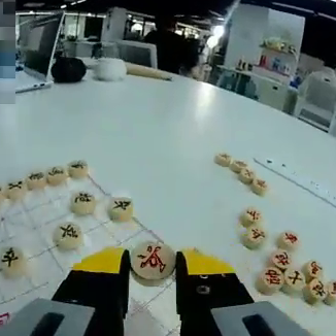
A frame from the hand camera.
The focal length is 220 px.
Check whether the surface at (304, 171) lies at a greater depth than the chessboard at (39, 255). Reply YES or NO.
YES.
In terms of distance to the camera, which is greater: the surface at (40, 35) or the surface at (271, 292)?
The surface at (40, 35).
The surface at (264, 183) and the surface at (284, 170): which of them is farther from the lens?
The surface at (284, 170).
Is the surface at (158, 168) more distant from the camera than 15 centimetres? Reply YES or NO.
YES.
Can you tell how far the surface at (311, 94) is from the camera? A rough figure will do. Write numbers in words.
One hundred ninety-two centimetres.
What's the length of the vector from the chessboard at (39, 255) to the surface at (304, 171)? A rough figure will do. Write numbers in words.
Forty-seven centimetres.
